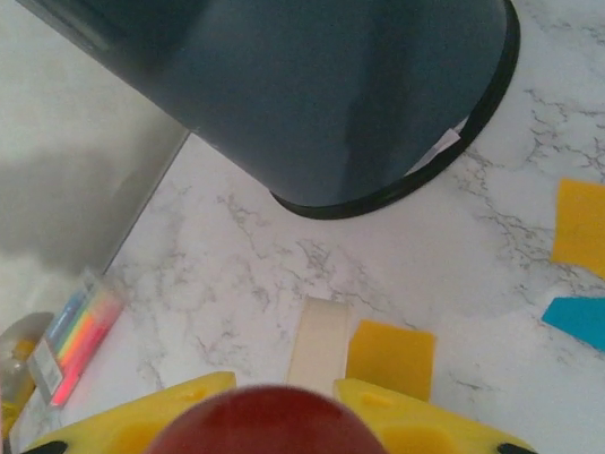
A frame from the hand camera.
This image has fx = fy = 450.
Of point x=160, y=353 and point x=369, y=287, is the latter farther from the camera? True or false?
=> False
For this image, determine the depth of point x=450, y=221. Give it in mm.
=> Somewhere near 273 mm.
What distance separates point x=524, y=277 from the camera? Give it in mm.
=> Estimated at 232 mm.
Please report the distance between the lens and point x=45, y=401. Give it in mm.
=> The depth is 468 mm.
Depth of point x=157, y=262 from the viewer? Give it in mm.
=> Point x=157, y=262 sits about 476 mm away.
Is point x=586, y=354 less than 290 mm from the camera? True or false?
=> True
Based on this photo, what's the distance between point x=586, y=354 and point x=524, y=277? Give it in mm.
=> Somewhere around 45 mm.
